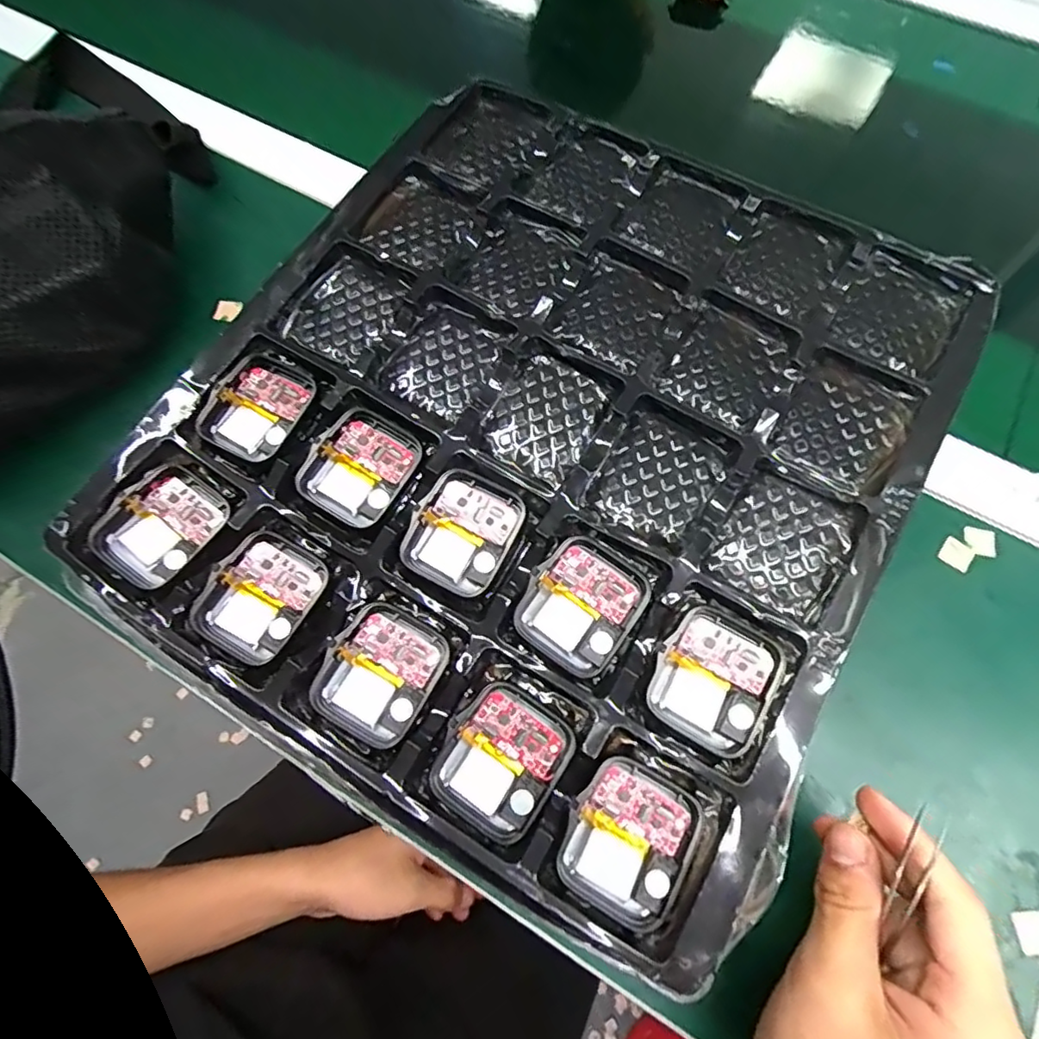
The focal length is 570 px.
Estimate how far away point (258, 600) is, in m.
0.201
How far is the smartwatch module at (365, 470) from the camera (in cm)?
22.0
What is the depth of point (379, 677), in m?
0.194
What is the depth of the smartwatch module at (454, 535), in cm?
21.2
